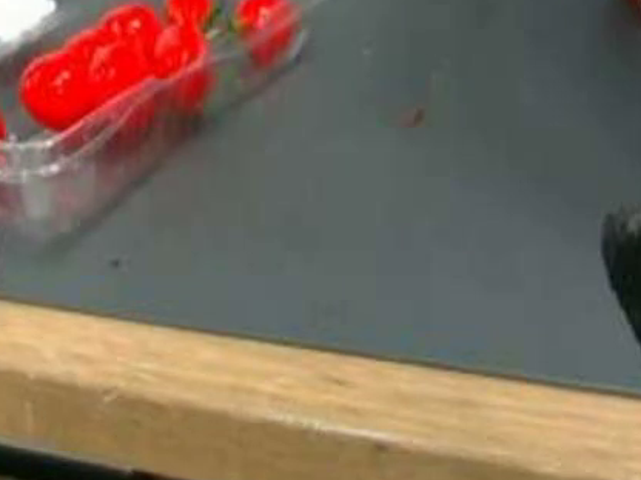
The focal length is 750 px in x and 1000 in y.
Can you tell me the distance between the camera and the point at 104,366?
0.205 m

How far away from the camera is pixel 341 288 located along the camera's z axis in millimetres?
233

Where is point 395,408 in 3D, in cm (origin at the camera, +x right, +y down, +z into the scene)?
(1.8, 3.2, 19.4)

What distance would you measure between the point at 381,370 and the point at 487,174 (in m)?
0.104

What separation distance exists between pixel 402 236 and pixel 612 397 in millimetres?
79

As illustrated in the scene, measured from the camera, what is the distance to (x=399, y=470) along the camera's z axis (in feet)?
0.615

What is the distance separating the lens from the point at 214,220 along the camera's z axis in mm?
264

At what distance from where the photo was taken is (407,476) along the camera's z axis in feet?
0.616

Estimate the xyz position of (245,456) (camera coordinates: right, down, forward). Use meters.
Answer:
(-0.020, 0.042, 0.194)

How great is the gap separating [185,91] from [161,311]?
0.096m

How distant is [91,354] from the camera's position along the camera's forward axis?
209 millimetres

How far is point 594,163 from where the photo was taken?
29.0 centimetres

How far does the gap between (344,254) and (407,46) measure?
0.166 metres

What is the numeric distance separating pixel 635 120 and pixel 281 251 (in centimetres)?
16.0

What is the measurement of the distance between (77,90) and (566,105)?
0.683 ft

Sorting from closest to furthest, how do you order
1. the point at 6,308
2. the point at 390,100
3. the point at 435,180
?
the point at 6,308
the point at 435,180
the point at 390,100

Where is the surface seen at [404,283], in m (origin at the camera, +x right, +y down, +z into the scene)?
(0.025, 0.010, 0.235)

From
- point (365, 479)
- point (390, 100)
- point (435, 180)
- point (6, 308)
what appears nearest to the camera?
point (365, 479)

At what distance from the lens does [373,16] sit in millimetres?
430

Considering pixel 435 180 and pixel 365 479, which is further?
pixel 435 180

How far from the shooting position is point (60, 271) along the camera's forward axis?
0.788 ft

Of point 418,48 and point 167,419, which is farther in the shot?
point 418,48

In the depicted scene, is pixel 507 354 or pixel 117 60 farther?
pixel 117 60
